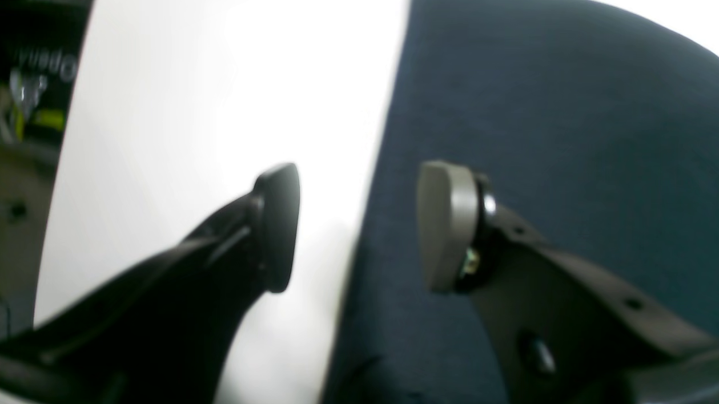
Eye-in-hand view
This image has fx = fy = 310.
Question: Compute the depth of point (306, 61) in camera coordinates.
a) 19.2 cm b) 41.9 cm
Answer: a) 19.2 cm

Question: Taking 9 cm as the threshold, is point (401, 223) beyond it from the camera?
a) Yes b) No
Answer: a) Yes

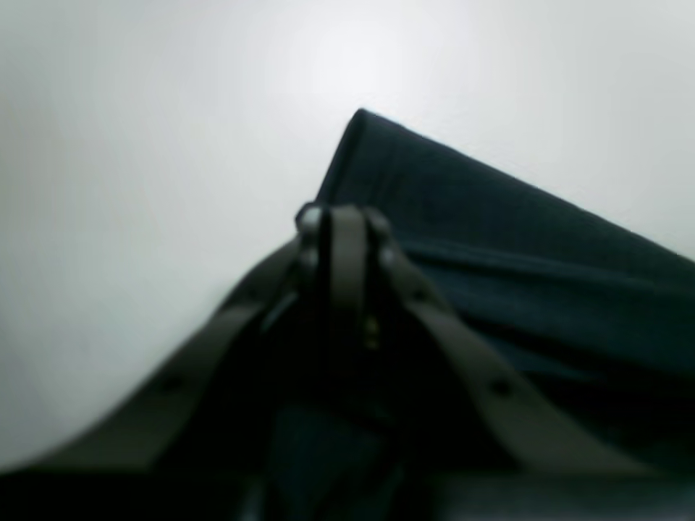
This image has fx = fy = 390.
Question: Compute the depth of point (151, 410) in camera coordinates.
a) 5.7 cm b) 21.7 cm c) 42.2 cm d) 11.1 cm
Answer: a) 5.7 cm

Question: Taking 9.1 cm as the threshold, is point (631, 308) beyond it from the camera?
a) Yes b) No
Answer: a) Yes

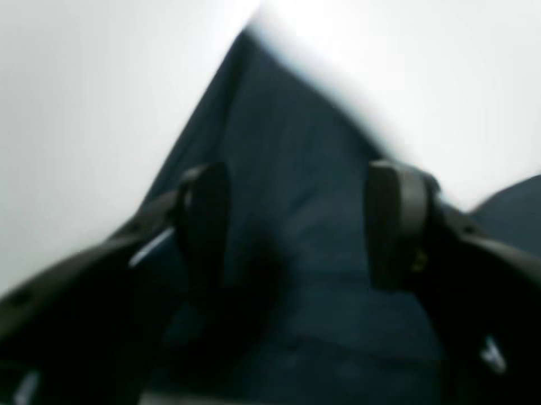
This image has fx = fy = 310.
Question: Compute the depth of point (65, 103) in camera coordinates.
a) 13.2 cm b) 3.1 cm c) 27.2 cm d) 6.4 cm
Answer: a) 13.2 cm

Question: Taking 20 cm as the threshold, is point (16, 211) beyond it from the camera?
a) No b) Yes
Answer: a) No

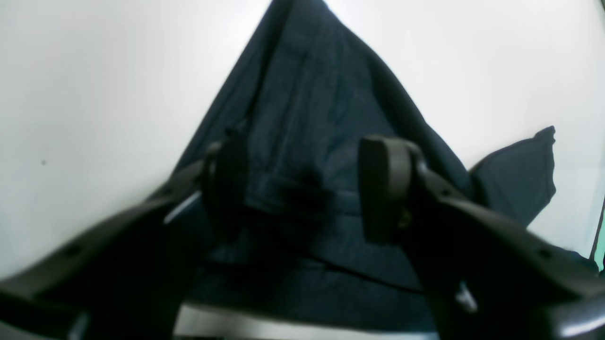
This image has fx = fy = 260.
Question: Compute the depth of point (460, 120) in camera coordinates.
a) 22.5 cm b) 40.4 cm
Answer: a) 22.5 cm

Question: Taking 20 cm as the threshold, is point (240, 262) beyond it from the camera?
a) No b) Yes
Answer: a) No

